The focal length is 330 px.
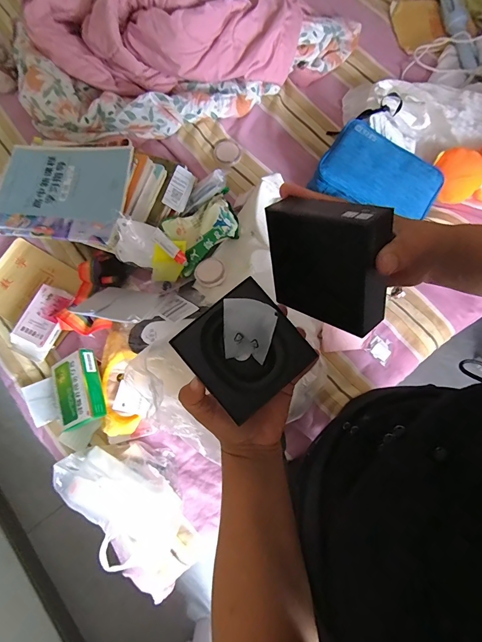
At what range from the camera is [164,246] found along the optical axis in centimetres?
73.8

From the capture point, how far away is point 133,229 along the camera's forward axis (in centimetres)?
68.3

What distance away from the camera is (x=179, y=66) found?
2.742 ft

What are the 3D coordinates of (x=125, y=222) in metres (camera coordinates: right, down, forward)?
(-0.237, -0.201, 0.664)

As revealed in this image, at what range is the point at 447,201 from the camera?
842 mm

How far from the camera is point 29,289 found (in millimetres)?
819

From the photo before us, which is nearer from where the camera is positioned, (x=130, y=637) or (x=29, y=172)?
(x=29, y=172)

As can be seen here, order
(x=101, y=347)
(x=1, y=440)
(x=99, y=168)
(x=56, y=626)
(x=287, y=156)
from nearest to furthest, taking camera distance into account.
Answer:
(x=99, y=168)
(x=101, y=347)
(x=287, y=156)
(x=56, y=626)
(x=1, y=440)

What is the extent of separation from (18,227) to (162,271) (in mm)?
298

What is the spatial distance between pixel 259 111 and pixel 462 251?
2.695ft

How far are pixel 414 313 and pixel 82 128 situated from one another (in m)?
0.946

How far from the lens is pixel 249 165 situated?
34.32 inches

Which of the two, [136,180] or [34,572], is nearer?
[136,180]

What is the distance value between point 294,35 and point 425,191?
535 millimetres

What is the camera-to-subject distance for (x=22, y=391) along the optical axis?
73.2cm

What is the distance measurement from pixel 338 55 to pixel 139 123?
1.987 feet

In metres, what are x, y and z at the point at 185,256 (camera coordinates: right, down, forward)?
(-0.133, -0.154, 0.782)

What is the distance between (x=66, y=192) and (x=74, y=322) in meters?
0.279

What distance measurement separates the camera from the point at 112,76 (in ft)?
2.966

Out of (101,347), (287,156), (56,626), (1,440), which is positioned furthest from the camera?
(1,440)

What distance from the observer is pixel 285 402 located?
0.347 metres

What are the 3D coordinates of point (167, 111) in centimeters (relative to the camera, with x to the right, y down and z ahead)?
(-19.5, -55.2, 85.8)
